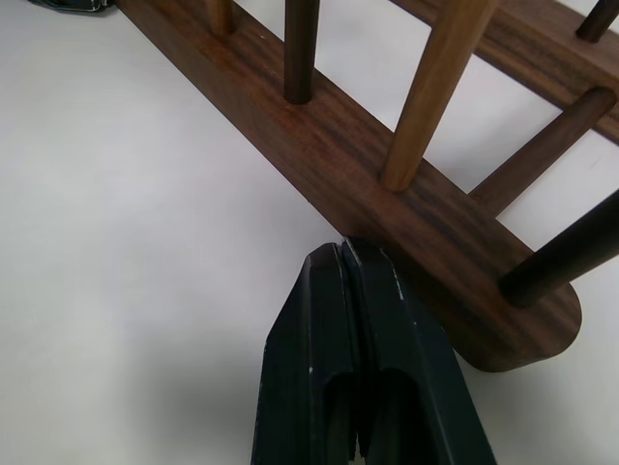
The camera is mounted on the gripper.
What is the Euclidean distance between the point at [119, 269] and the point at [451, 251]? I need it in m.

0.086 m

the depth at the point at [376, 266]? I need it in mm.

76 mm

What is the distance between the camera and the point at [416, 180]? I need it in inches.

3.8 in

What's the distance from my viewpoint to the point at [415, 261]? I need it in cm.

8.8 cm

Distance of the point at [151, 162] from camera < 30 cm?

Yep

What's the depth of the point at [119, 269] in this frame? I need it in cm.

10.4 cm

